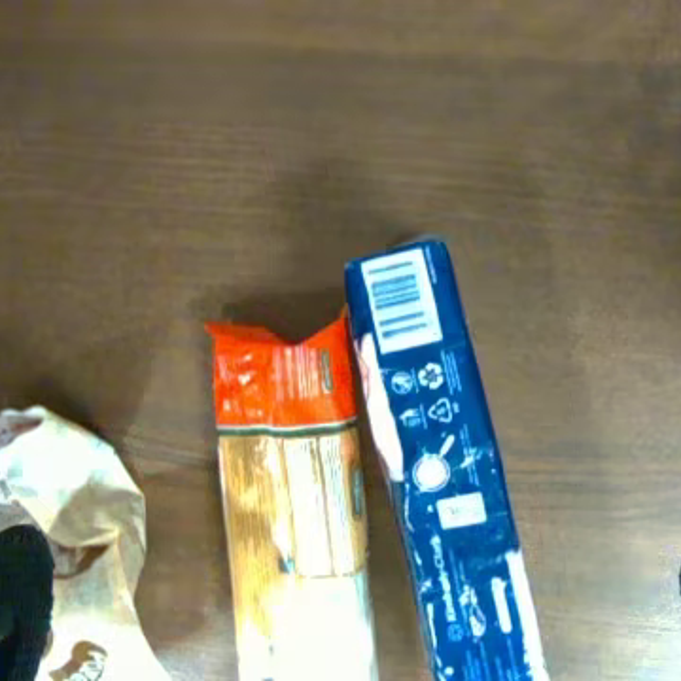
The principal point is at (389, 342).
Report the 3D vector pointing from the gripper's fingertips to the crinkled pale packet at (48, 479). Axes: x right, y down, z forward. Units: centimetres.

(-18.9, 4.4, 24.7)

